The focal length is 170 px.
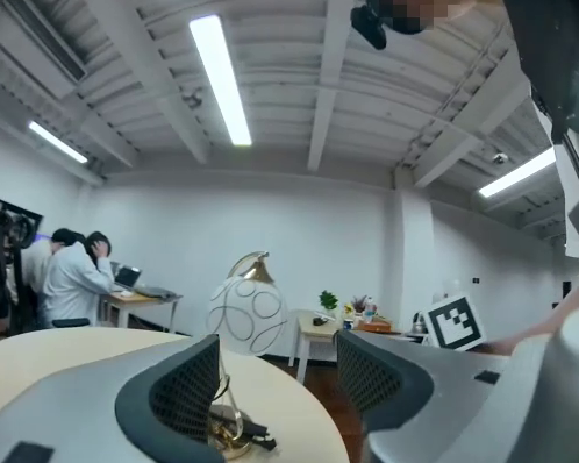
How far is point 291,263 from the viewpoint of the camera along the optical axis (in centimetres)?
237.4

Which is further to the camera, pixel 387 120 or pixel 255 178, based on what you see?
pixel 255 178

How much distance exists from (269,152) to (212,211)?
4.180ft

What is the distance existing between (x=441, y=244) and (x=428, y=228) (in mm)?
598

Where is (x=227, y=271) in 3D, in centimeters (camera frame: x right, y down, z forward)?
(-86.8, 55.5, 232.4)

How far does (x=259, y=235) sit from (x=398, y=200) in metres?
2.200

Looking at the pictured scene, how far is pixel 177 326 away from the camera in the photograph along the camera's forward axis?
6.903 feet

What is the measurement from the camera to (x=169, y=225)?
248.3 cm

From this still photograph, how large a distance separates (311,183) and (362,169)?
34.64 inches

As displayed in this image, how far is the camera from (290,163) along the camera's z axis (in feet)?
8.680

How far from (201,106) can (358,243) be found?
284.2cm

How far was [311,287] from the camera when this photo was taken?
2.302 m

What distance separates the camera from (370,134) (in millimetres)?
2153

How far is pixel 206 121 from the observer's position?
7.065ft

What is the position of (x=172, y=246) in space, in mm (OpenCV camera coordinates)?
(-1804, 201, 2400)

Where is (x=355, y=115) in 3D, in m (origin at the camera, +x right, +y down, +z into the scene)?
(0.807, -1.424, 1.915)

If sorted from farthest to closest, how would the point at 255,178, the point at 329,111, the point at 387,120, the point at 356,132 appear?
the point at 255,178, the point at 356,132, the point at 387,120, the point at 329,111

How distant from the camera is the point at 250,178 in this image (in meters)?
2.677

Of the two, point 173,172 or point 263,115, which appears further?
point 173,172

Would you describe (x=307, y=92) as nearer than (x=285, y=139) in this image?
Yes

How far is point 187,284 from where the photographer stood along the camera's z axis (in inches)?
89.17

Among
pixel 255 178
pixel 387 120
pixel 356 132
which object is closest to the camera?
pixel 387 120

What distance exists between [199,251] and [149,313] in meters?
1.345
